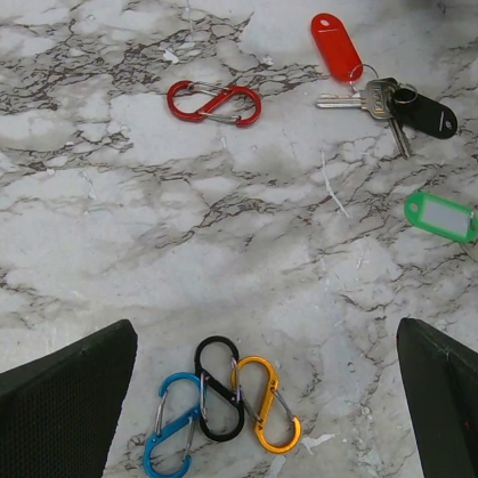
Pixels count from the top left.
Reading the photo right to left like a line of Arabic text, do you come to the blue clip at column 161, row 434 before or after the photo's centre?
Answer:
after
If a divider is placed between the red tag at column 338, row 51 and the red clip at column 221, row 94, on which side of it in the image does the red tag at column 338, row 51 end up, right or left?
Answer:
right
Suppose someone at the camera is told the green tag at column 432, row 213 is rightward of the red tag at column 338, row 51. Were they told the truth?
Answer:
yes
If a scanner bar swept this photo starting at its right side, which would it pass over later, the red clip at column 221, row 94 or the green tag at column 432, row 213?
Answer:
the red clip
